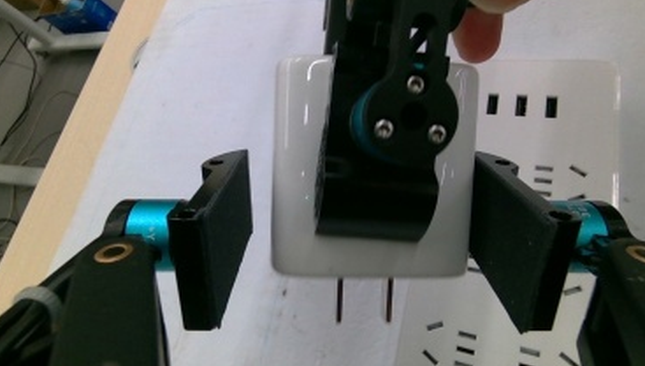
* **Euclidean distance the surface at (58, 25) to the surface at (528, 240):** 221.4 cm.
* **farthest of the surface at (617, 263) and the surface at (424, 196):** The surface at (424, 196).
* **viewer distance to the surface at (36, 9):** 195.0 cm.
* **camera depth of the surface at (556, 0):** 24.7 cm.
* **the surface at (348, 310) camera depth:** 22.0 cm.
